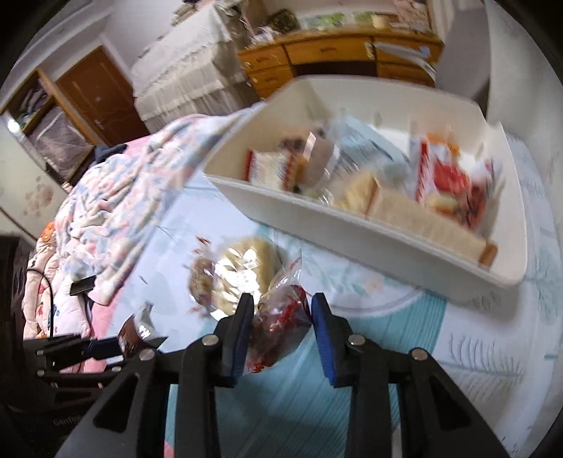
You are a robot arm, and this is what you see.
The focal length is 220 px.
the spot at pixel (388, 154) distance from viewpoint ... 8.9 inches
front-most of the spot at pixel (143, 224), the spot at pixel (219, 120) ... The spot at pixel (143, 224)
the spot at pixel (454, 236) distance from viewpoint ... 5.2 inches
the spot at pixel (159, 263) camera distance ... 11.9 inches
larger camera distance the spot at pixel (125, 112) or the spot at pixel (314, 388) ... The spot at pixel (125, 112)
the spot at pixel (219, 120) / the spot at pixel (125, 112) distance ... 112.0 inches
